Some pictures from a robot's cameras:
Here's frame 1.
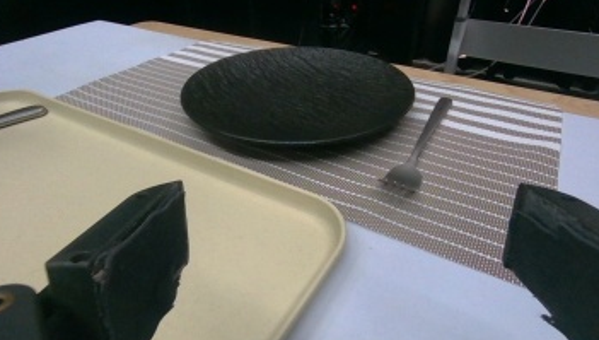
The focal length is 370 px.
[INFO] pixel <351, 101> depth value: 34.0cm.
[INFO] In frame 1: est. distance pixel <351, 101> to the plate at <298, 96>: 5.1cm.
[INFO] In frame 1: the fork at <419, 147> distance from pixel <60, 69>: 42.6cm.
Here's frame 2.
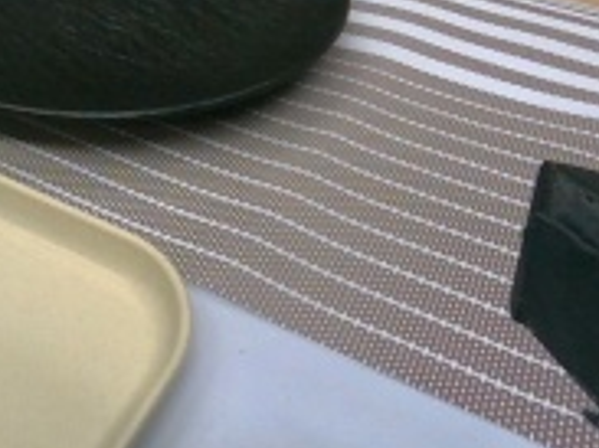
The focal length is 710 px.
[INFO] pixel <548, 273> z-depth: 9.2cm.
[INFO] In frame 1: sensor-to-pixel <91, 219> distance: 23.0cm.
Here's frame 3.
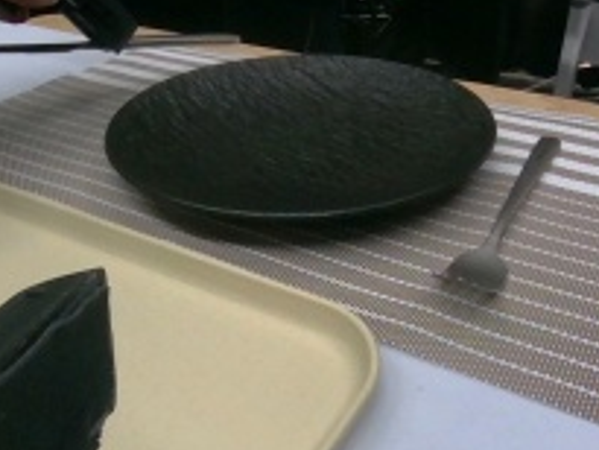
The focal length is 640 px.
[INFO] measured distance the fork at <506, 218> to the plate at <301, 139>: 12.4cm.
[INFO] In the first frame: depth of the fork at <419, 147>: 29.1cm.
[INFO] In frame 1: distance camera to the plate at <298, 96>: 35.5cm.
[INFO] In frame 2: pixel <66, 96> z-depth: 24.9cm.
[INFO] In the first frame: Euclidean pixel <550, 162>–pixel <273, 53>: 28.9cm.
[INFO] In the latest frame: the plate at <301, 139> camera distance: 36.3cm.
